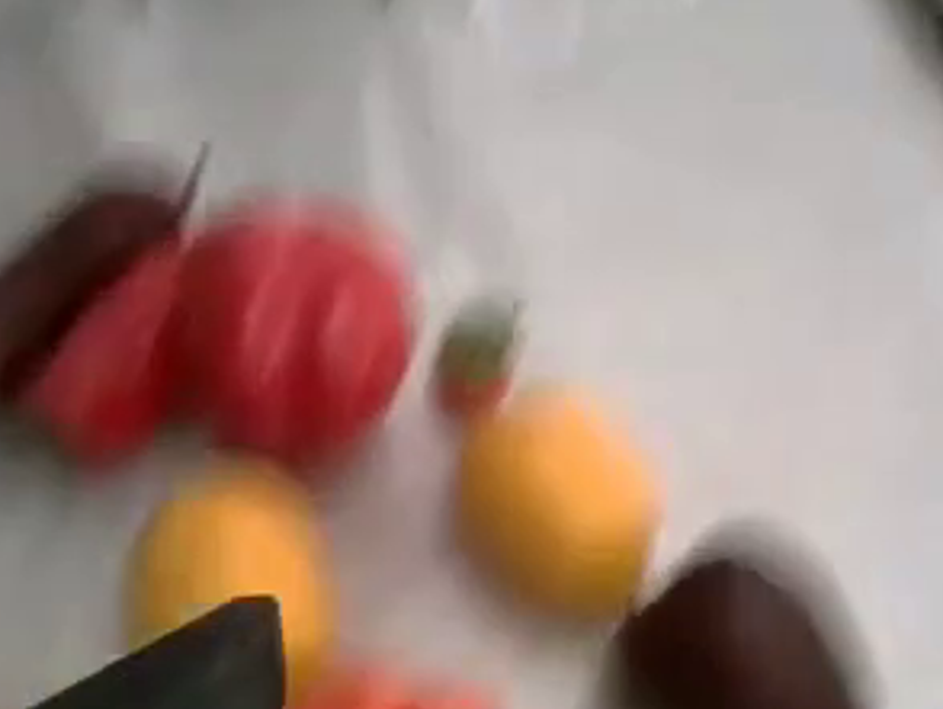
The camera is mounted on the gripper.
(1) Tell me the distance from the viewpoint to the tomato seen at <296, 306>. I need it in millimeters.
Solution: 318 millimeters
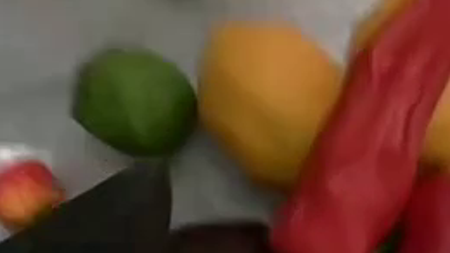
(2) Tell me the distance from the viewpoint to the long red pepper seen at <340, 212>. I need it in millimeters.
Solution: 168 millimeters
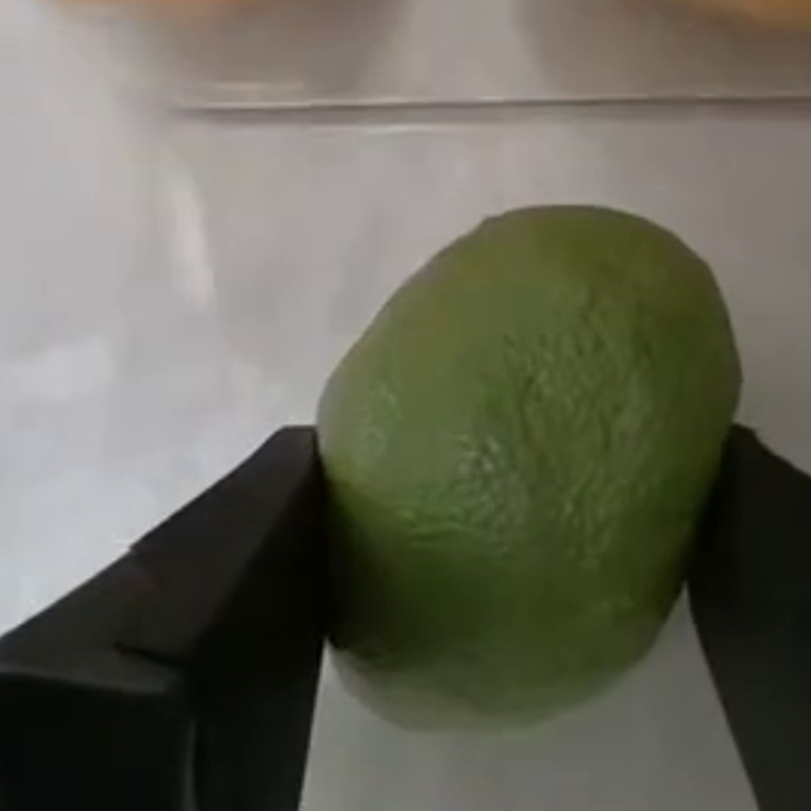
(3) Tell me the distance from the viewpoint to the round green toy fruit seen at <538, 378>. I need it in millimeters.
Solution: 88 millimeters
